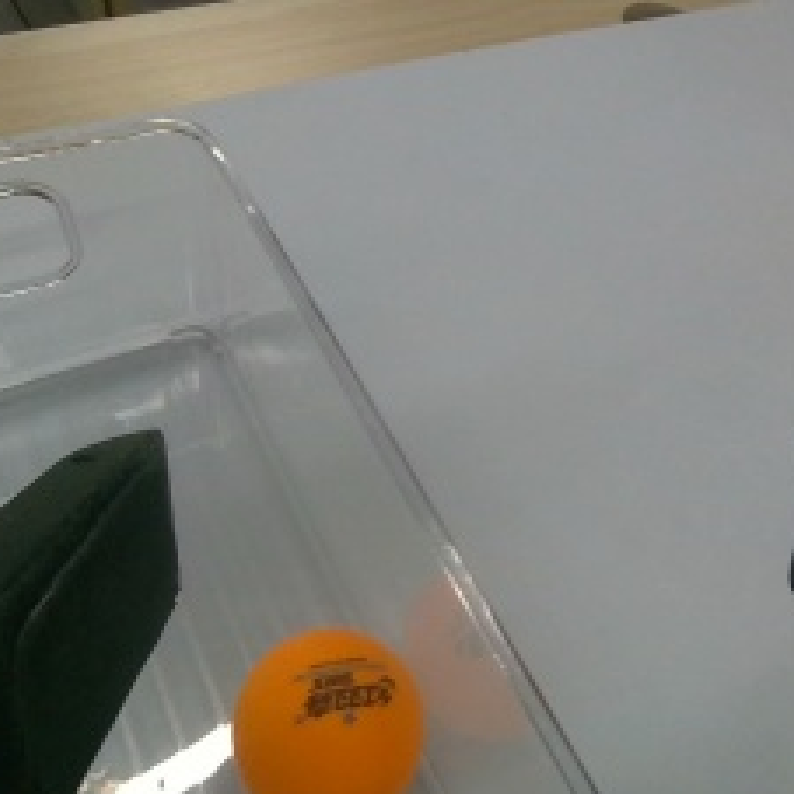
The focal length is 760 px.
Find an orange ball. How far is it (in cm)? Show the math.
Position in the image: (330, 715)
Opposite edges: (236, 731), (421, 731)
Apparent span = 421 - 236 = 185 px
Physical span ≈ 3.7 cm
Depth = focal length × physical span / apparent span = 760 × 3.7 / 185 = 15.2 cm
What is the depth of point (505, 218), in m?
0.294
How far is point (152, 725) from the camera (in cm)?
18.1
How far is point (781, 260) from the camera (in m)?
0.305
